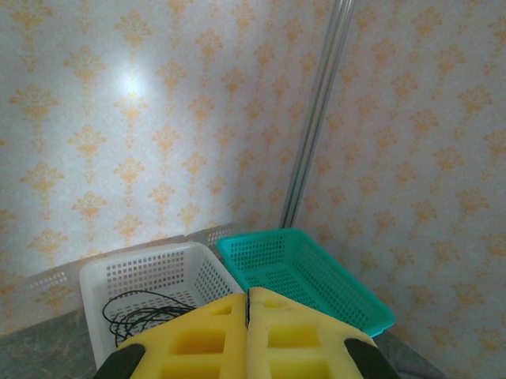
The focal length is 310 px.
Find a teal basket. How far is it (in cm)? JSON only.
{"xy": [281, 260], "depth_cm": 86.8}
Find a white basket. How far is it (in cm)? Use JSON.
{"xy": [183, 272], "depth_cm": 71.8}
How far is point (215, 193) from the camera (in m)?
0.760
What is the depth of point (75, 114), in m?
0.492
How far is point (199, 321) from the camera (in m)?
0.072
